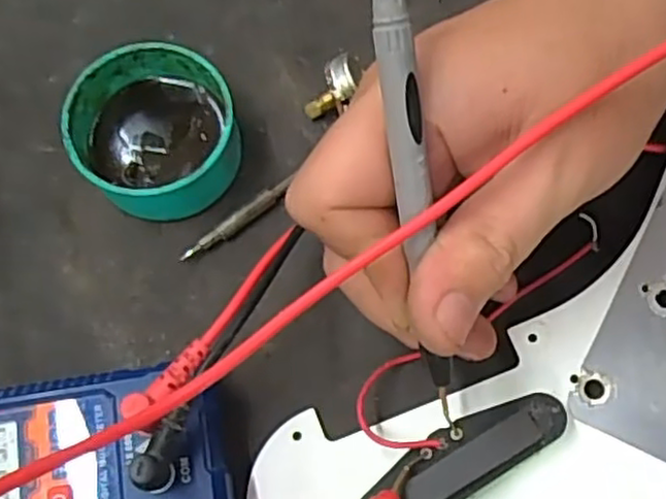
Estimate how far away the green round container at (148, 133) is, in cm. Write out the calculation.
Opposite edges: (60, 132), (240, 132)
True size ≈ 6.9 cm
Apparent size = 240 - 60 = 180 px
Focal length ≈ 710 px
Depth = focal length · true size / apparent size = 710 · 6.9 / 180 = 27.2 cm
